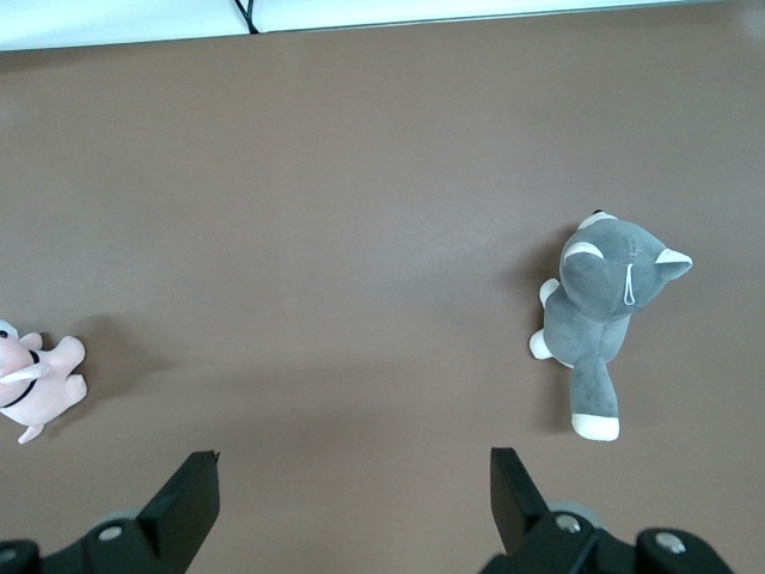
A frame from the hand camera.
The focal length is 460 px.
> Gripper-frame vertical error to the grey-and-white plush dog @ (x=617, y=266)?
up by 1.8 in
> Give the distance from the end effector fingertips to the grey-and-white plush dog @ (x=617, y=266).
around 17.1 in
